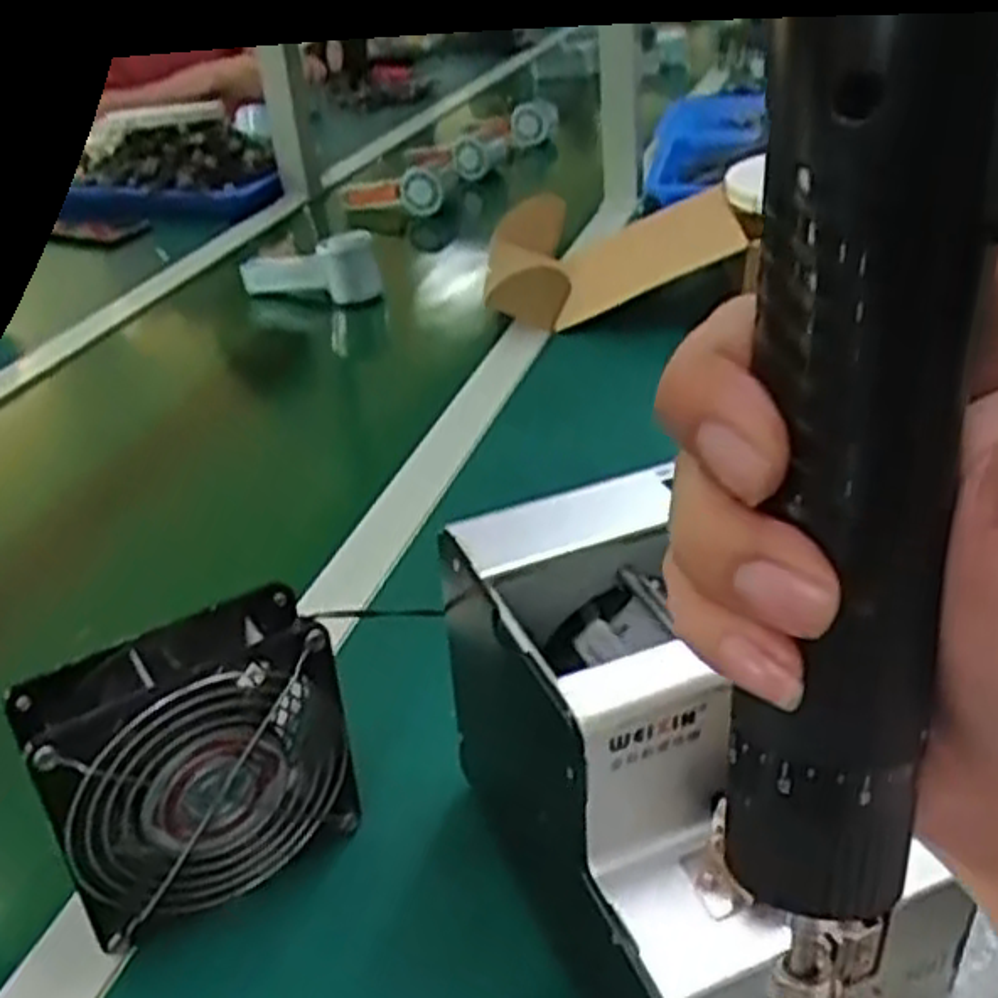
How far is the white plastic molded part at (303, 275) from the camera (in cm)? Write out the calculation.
Opposite edges: (244, 290), (377, 262)
True size ≈ 14.2 cm
Apparent size = √((377 - 244)² + (290 - 262)²) = 136 px
Focal length ≈ 1050 px
Distance from the camera = focal length × true size / apparent size = 1050 × 14.2 / 136 = 109.6 cm
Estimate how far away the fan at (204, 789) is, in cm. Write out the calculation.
Opposite edges: (43, 811), (341, 692)
True size ≈ 13.2 cm
Apparent size = √((341 - 43)² + (811 - 692)²) = 321 px
Distance from the camera = focal length × true size / apparent size = 1050 × 13.2 / 321 = 43.2 cm
